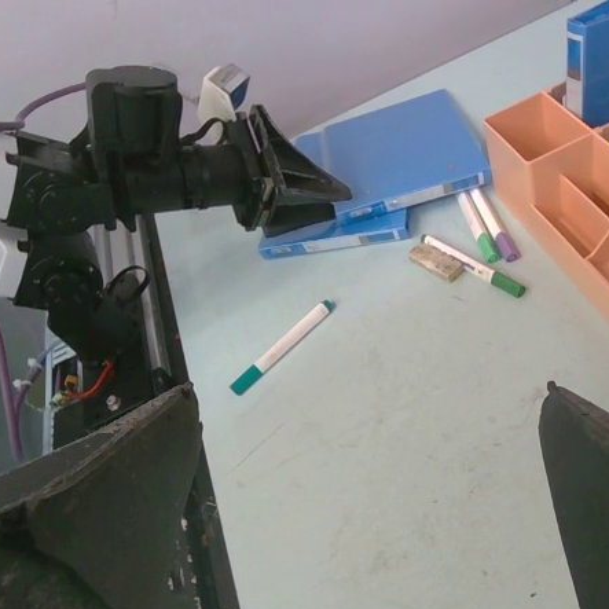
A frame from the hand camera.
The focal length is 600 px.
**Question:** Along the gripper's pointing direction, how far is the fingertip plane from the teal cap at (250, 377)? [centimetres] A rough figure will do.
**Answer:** 23 cm or so.

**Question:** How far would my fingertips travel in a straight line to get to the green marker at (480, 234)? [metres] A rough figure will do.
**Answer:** Around 0.45 m, I'd say.

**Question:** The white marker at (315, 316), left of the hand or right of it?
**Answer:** I'd say left.

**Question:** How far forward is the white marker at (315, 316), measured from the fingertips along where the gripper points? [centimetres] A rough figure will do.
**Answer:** About 28 cm.

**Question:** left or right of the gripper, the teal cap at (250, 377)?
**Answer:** I'd say left.

